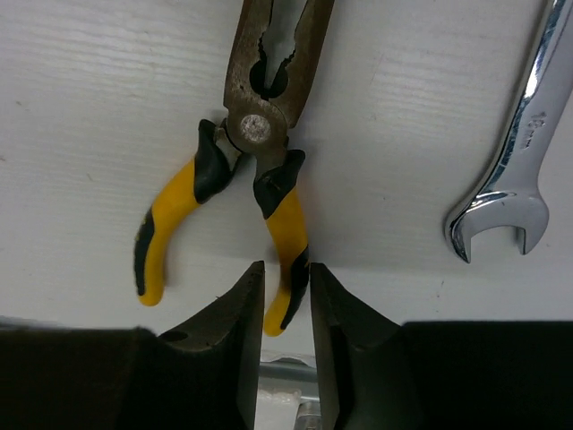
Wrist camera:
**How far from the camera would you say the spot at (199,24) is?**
Around 9.8 cm

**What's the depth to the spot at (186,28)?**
Around 9.9 cm

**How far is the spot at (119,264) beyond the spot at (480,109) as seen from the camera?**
Around 5.6 cm

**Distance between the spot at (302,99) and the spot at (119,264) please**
Around 11.8 cm

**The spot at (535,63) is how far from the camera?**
Around 9.6 cm

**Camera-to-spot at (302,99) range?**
Around 10.0 cm

